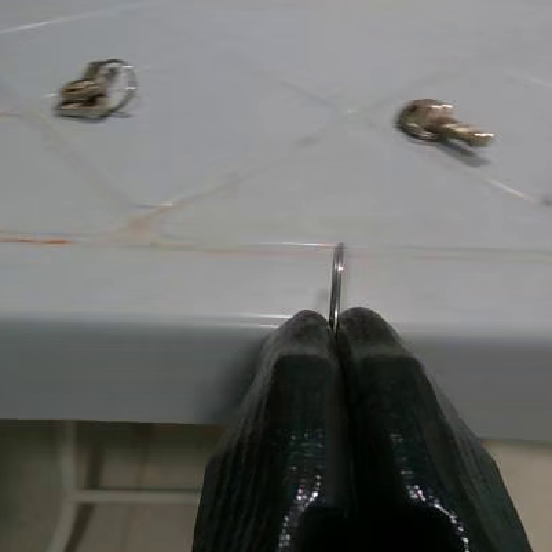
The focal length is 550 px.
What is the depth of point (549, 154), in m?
0.20
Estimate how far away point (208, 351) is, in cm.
11.9
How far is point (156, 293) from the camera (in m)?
0.12
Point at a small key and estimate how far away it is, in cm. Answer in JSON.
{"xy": [443, 123], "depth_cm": 20.7}
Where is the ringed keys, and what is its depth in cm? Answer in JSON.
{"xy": [92, 91], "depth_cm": 21.0}
